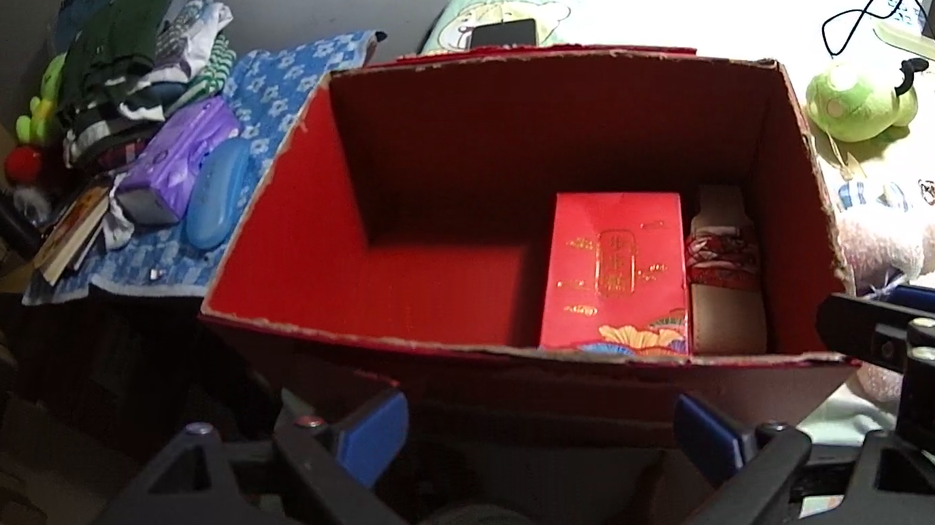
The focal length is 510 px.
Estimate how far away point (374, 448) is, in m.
0.11
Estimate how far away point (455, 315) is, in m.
0.34
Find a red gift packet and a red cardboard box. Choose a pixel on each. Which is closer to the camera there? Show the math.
Red gift packet: pixel (615, 271), depth ≈ 29.0 cm
Red cardboard box: pixel (462, 245), depth ≈ 36.5 cm
Comparison: 29.0 < 36.5
Answer: red gift packet
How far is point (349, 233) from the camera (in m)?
0.34
